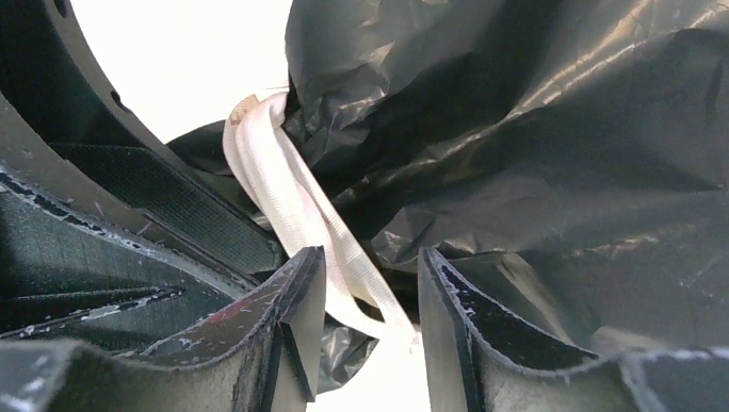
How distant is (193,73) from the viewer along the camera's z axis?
0.276 m

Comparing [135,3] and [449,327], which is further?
[135,3]

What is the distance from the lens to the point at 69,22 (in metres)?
0.142

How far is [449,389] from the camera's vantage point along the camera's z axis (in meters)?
0.083

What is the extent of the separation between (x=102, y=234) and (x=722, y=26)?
22.6 centimetres

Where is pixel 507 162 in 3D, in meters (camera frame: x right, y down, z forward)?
(0.067, -0.020, 0.211)

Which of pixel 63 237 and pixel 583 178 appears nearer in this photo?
pixel 63 237

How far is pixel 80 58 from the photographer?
0.462 feet

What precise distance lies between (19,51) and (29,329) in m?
0.078

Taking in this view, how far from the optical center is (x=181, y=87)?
0.918 ft

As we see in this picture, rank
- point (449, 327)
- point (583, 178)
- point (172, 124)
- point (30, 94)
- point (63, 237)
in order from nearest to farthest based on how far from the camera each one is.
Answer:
point (449, 327), point (63, 237), point (30, 94), point (583, 178), point (172, 124)

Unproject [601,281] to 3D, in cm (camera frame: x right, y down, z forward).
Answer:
(10.4, 3.3, 19.8)

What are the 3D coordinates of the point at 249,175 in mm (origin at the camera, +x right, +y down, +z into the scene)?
(-42, -12, 173)

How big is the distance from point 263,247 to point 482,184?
4.13 inches

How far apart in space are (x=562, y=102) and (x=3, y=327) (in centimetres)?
20.7

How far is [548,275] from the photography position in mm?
206

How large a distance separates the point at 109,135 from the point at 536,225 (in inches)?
6.78

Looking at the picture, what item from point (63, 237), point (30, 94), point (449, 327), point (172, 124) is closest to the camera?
point (449, 327)

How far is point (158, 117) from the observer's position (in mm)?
289

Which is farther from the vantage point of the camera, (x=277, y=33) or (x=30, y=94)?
(x=277, y=33)

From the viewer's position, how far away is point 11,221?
10.9 centimetres

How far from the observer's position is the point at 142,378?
4.1cm

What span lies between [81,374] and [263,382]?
40mm
